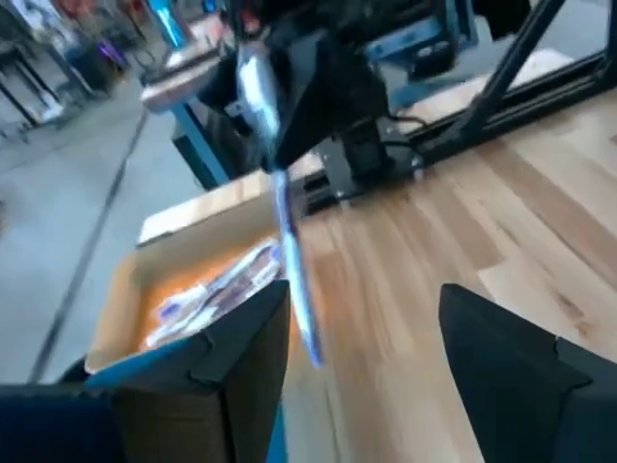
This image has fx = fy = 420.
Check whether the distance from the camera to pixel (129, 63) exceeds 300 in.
no

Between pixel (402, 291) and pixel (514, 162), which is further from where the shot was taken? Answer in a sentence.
Between pixel (514, 162) and pixel (402, 291), the greater distance from the camera belongs to pixel (514, 162).

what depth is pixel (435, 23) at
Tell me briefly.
In camera coordinates, pixel (435, 23) has a depth of 8.9 in.

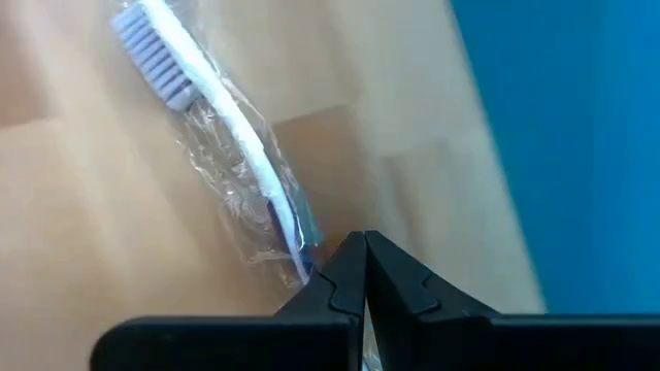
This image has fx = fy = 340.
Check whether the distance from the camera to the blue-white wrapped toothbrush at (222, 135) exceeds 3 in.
yes

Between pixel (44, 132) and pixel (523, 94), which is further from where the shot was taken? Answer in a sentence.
Between pixel (523, 94) and pixel (44, 132), the greater distance from the camera belongs to pixel (523, 94).

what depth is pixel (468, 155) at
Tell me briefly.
In camera coordinates, pixel (468, 155) has a depth of 4.7 in.

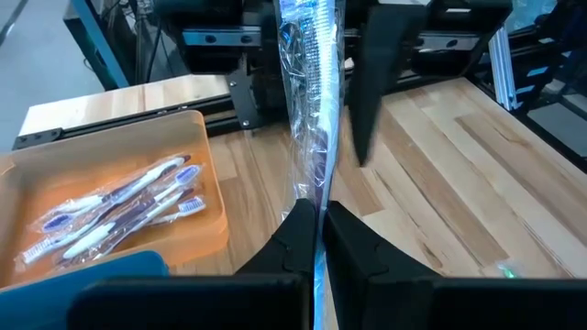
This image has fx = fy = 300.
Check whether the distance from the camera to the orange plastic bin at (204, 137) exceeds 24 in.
no

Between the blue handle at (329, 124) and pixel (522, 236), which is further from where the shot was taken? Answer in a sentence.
Between pixel (522, 236) and the blue handle at (329, 124), the greater distance from the camera belongs to pixel (522, 236).

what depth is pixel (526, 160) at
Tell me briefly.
In camera coordinates, pixel (526, 160) has a depth of 16.4 in.

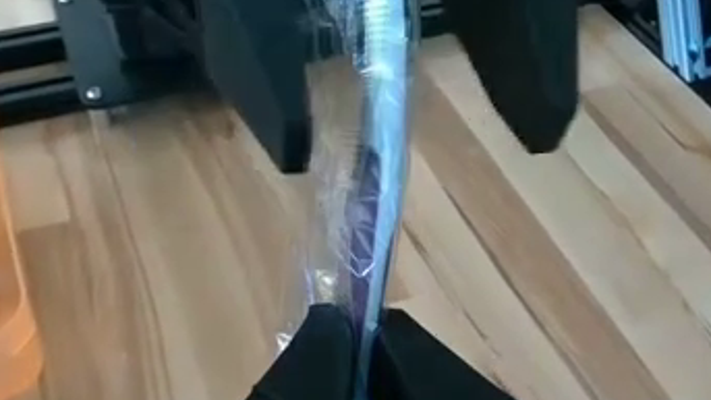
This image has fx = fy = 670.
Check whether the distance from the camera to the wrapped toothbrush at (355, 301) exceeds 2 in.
yes

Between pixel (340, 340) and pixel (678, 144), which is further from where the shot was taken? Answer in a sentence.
Between pixel (678, 144) and pixel (340, 340), the greater distance from the camera belongs to pixel (678, 144).

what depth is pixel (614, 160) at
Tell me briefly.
In camera coordinates, pixel (614, 160) has a depth of 18.2 in.

